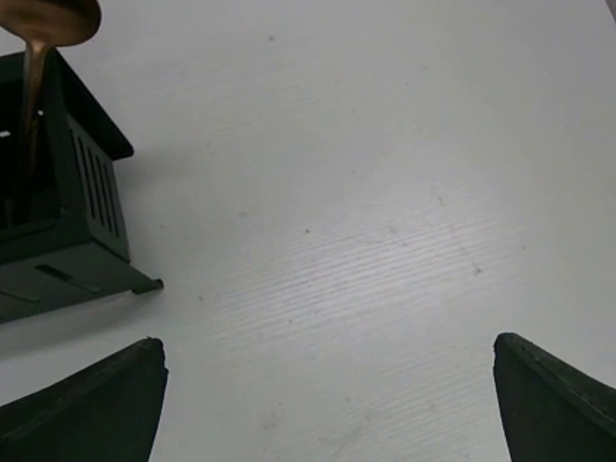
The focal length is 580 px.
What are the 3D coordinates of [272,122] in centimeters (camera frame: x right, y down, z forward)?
(-2.6, -7.9, 43.4)

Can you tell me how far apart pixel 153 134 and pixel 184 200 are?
56mm

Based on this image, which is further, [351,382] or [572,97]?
[572,97]

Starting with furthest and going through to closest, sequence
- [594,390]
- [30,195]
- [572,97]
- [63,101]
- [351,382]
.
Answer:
[572,97], [351,382], [30,195], [63,101], [594,390]

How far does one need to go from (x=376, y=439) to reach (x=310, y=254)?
13.3 cm

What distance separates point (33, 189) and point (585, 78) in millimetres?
394

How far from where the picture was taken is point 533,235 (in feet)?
1.338

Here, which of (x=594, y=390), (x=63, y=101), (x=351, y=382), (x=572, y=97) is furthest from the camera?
(x=572, y=97)

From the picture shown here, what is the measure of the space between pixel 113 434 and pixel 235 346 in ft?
0.912

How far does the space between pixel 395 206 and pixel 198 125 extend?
154mm

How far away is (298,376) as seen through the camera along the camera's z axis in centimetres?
38.5

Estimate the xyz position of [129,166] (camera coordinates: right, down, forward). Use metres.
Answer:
(-0.126, -0.045, 0.427)

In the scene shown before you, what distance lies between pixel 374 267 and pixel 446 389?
97 mm

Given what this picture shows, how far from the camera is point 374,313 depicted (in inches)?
15.57

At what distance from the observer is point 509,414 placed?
0.421ft

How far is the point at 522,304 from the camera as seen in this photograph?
0.395 metres

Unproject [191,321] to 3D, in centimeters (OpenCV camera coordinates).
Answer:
(-7.9, 6.2, 39.6)

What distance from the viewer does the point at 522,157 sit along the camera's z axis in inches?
16.68

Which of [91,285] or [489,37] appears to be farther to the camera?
[489,37]

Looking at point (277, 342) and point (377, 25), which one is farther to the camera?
point (377, 25)

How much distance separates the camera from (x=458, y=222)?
1.350 feet

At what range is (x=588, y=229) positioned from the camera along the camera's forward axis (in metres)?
0.408

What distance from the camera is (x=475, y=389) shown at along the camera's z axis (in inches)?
14.97
